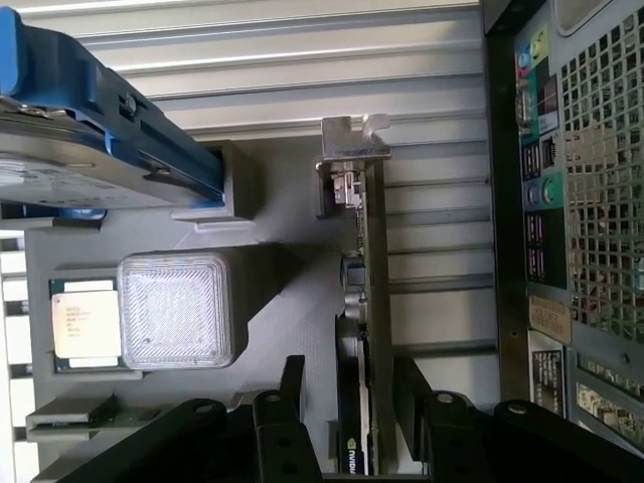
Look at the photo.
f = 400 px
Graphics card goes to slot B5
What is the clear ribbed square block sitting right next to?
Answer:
It is next to the processor chip.
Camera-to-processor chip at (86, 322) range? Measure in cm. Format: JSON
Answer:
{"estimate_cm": 22.1}
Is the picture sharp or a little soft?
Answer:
A little soft
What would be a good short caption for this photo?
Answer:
Robot gripper reaching for a graphics card
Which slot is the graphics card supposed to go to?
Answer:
The graphics card should go to slot B5.
